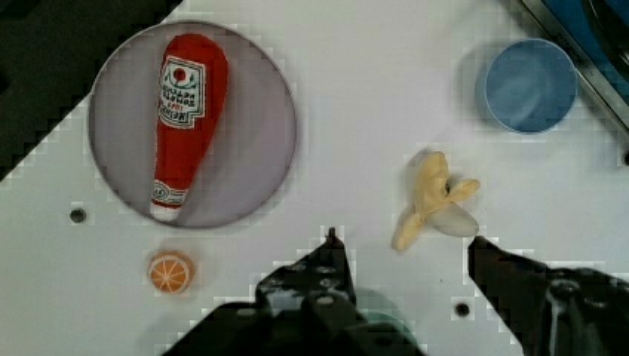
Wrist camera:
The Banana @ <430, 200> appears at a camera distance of 55.3 cm.
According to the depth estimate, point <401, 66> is 57.3 cm from the camera.
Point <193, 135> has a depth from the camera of 51.6 cm.
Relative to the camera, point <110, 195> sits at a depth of 56.7 cm.
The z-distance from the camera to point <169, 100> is 50.4 cm.
